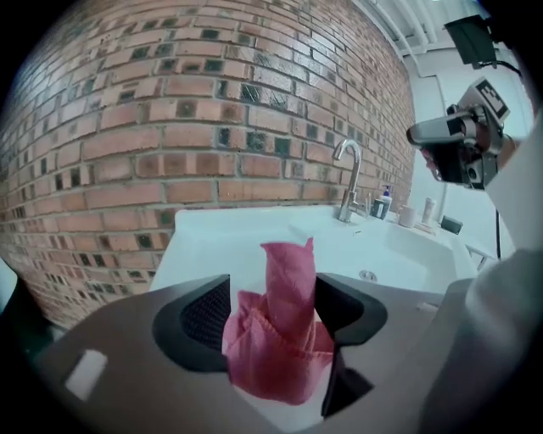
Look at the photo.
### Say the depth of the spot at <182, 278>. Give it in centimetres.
approximately 14.7 centimetres

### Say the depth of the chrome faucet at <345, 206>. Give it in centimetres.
approximately 41.0 centimetres

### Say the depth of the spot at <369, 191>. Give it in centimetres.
approximately 57.3 centimetres

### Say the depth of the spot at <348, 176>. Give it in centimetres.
approximately 46.8 centimetres

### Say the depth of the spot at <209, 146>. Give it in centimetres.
approximately 25.2 centimetres

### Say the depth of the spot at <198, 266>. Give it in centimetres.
approximately 18.1 centimetres

